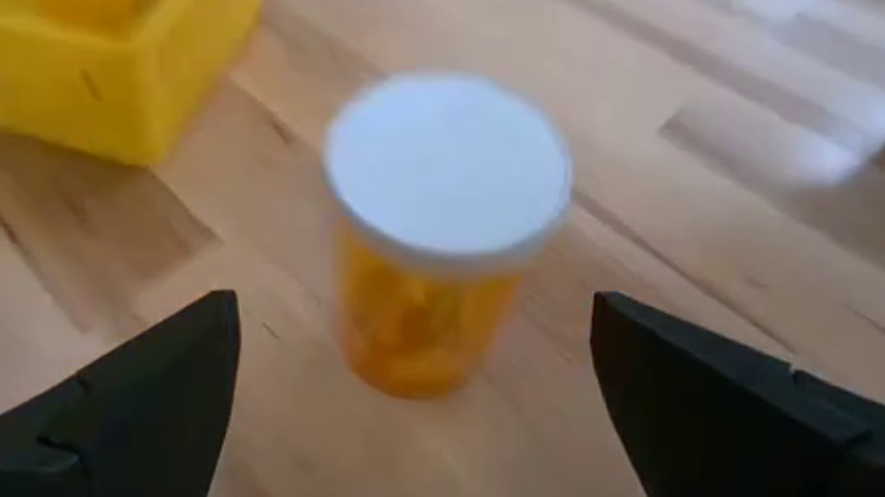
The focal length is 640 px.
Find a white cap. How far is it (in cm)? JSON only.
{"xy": [446, 153], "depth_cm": 12.0}
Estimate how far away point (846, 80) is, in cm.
24.2
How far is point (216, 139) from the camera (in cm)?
20.7
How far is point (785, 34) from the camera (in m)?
0.259
